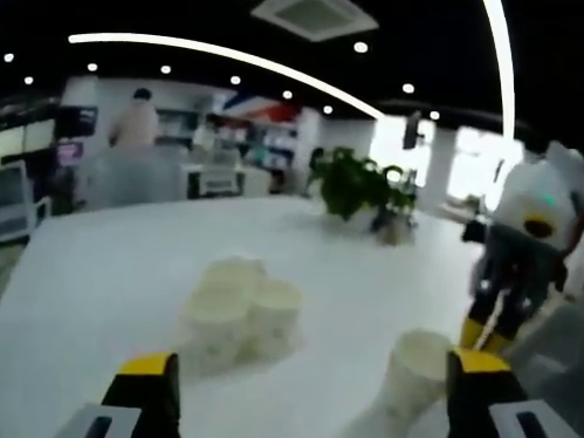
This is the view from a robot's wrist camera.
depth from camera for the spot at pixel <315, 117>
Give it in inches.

261

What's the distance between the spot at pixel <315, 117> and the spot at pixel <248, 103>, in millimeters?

2036

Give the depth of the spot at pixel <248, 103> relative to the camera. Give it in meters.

5.45

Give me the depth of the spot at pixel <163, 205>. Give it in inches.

38

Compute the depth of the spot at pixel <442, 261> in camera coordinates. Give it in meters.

0.72

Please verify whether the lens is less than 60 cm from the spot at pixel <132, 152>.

no

